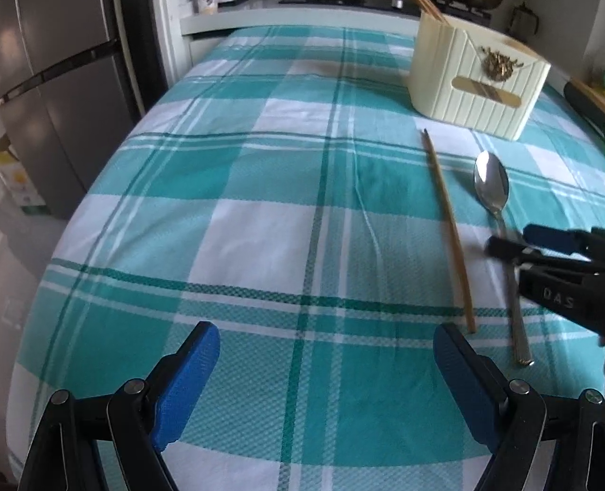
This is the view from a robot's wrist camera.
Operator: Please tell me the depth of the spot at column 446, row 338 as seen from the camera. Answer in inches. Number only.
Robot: 3.8
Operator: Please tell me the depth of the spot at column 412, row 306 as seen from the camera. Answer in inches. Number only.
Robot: 6.8
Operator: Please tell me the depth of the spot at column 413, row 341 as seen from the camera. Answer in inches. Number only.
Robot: 6.3
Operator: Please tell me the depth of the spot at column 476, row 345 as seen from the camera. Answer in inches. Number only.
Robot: 6.0
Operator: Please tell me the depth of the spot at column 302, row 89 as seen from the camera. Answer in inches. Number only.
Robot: 13.7
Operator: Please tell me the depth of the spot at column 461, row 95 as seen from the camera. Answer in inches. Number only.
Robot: 10.9
